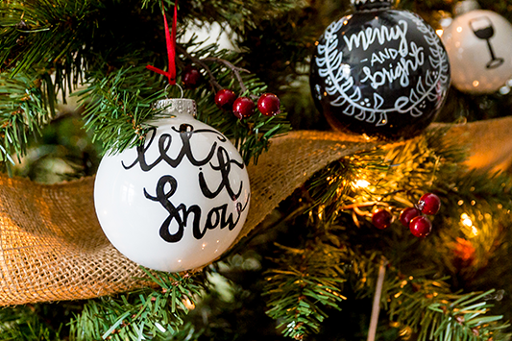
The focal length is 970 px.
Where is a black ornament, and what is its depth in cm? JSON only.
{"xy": [378, 70], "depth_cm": 55.3}
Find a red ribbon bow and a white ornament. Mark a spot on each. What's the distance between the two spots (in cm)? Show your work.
Red ribbon bow: at (170, 47), depth ≈ 52.2 cm
White ornament: at (174, 193), depth ≈ 48.7 cm
Offset in the image plane ≈ 7.6 cm
Depth offset = 52.2 - 48.7 = 3.5 cm
Distance = sqrt(offset in the image plane^2 + depth offset^2) = sqrt(7.6^2 + 3.5^2) = 8.4 cm
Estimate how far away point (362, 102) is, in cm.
55.9
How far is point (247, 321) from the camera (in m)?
0.683
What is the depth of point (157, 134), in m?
0.499
